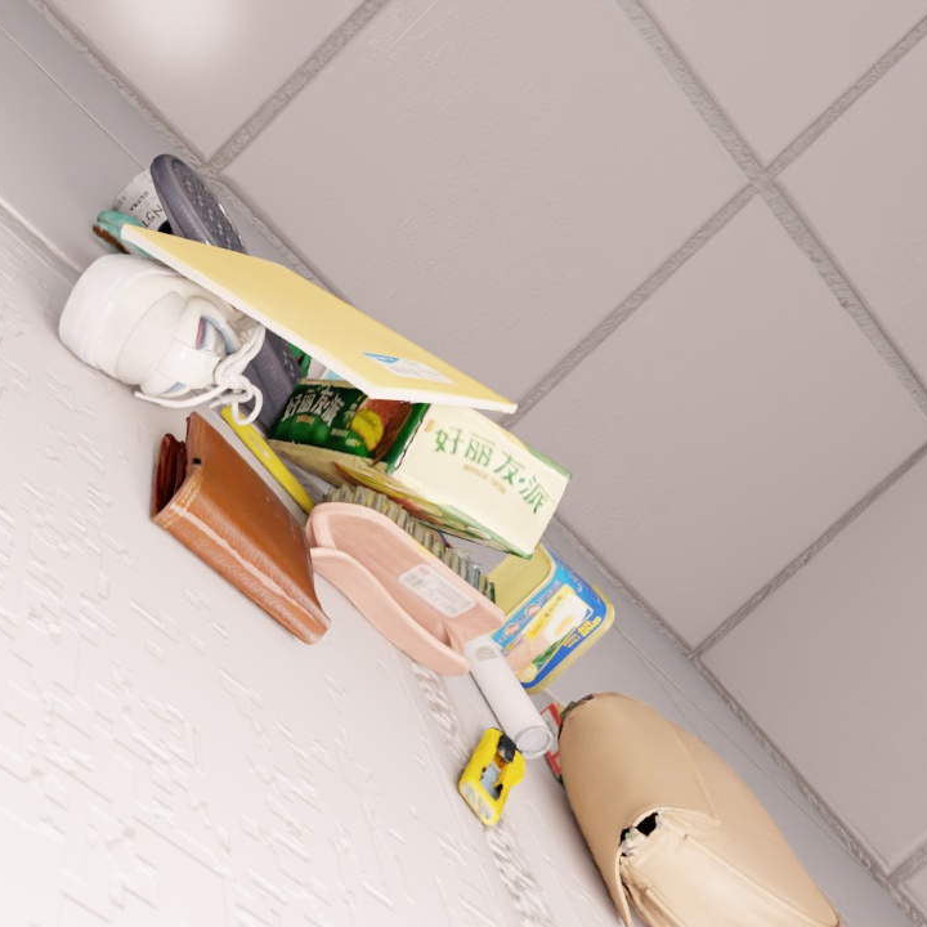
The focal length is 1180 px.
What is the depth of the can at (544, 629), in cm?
93.0
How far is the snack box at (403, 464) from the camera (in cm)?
80.0
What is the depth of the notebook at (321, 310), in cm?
68.0
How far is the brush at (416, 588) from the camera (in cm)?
73.8
